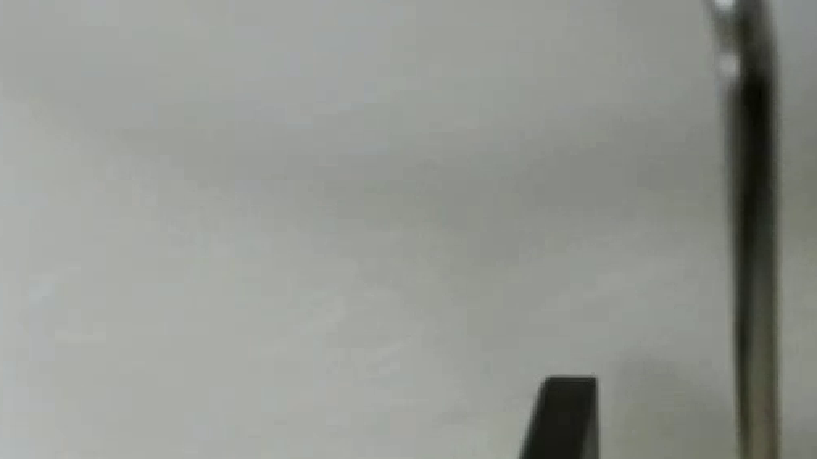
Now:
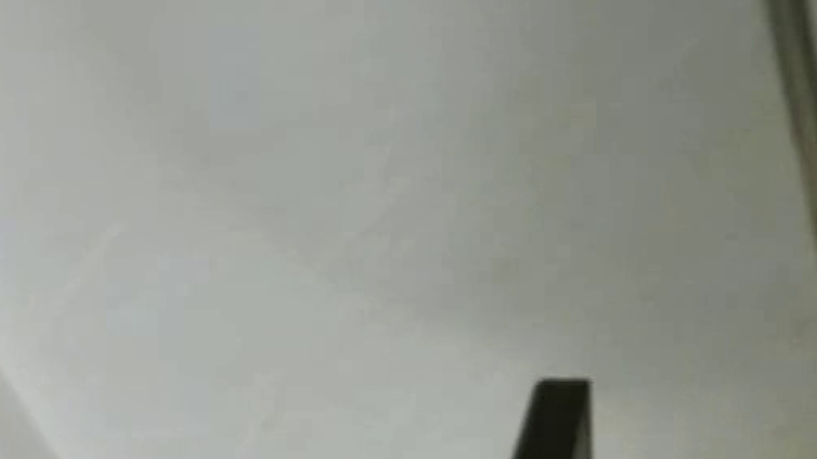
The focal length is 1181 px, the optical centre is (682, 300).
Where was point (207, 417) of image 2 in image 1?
[123, 456]
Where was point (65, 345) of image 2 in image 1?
[9, 343]
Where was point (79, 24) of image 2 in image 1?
[104, 57]
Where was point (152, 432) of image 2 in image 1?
[67, 452]
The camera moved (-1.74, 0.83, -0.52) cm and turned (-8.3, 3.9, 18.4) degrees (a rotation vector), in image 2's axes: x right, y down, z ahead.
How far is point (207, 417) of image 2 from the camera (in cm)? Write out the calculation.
Same point in image 1: (123, 456)
Lens distortion: small
With the camera's turn undone = (123, 456) rotated by (8.3, -3.9, -18.4) degrees = (87, 472)
Disparity in x = 87 - 207 = -120 px
Pixels from centre = 87 - 682 = -595 px
Depth = (focal length * move right - pixels from centre * move ahead) / disparity = (1181 * (-1.74) - (-595) * (-0.52)) / (-120) = (-2054.94 - 309.4) / (-120) = -2364.34 / (-120) = 19.7 cm
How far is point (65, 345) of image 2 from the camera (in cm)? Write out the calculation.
Same point in image 1: (9, 343)
Lens distortion: small
With the camera's turn undone = (9, 343) rotated by (8.3, -3.9, -18.4) degrees = (-72, 404)
Disparity in x = -72 - 65 = -137 px
Pixels from centre = -72 - 682 = -754 px
Depth = (focal length * move right - pixels from centre * move ahead) / disparity = (1181 * (-1.74) - (-754) * (-0.52)) / (-137) = (-2054.94 - 392.08) / (-137) = -2447.02 / (-137) = 17.9 cm
